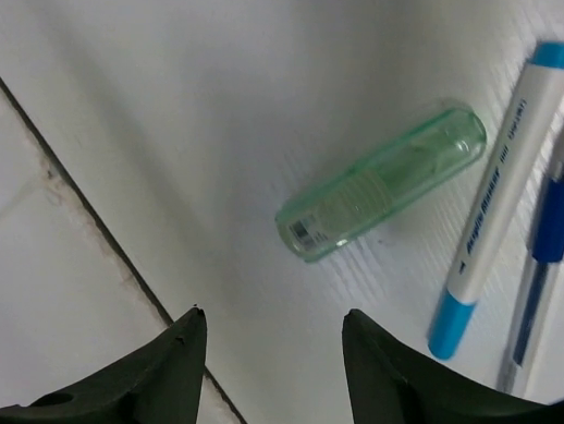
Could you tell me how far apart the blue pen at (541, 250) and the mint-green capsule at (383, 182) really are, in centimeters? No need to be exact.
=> 6
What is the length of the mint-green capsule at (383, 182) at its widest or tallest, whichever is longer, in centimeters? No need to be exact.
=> 9
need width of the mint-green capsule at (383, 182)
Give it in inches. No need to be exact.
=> 1
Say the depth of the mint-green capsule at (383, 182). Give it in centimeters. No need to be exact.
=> 16
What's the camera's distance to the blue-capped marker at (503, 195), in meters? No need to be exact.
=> 0.15
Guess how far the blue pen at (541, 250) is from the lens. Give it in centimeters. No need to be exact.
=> 15
